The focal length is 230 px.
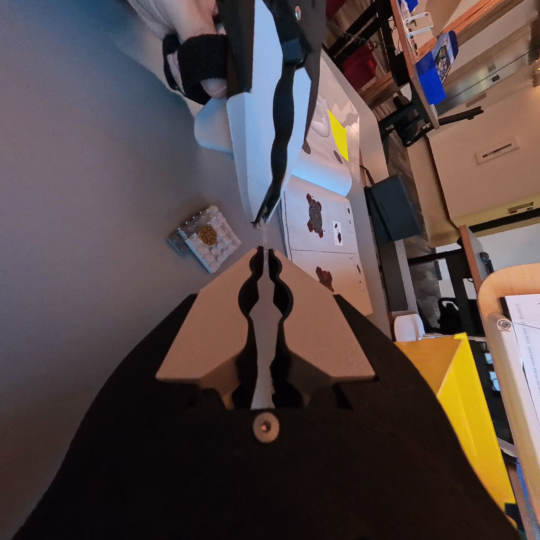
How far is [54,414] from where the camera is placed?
0.109 metres

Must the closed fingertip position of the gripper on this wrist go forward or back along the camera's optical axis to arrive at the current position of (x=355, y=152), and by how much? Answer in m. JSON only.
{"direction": "forward", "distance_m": 0.307}

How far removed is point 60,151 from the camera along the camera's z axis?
0.434 feet

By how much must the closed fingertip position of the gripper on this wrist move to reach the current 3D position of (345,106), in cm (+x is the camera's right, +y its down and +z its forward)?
(16.0, -33.2, 32.4)

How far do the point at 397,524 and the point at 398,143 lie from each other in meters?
5.023

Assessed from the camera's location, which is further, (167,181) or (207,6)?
(167,181)

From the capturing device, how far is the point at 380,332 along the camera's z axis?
78mm

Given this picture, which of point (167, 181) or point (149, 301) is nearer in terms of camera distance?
point (149, 301)

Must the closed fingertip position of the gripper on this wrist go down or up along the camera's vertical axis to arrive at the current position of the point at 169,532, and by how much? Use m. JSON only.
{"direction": "down", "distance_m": 0.057}

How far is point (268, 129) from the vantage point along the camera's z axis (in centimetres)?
12.3

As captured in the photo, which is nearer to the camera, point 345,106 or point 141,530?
point 141,530

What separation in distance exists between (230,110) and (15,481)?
194 mm

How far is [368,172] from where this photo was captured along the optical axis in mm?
462

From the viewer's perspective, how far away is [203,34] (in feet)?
0.381

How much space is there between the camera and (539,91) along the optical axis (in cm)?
488.9

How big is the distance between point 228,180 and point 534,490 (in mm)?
484

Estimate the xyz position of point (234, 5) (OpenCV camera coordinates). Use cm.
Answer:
(-1.5, -11.2, 9.6)

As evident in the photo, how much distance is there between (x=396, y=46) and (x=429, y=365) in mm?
2712

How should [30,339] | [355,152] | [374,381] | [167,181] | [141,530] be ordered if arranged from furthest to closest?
[355,152] → [167,181] → [30,339] → [374,381] → [141,530]

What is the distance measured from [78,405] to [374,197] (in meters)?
0.520

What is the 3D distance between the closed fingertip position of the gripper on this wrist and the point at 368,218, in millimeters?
345

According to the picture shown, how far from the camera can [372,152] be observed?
53.7cm

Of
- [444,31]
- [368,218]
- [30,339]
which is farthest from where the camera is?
[444,31]

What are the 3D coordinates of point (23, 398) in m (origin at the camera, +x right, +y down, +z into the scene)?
(-0.113, 0.059, 0.103)

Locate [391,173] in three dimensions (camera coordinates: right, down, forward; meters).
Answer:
(1.736, -1.371, 3.225)

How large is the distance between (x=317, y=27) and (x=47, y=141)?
176 mm

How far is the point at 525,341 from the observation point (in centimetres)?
28.5
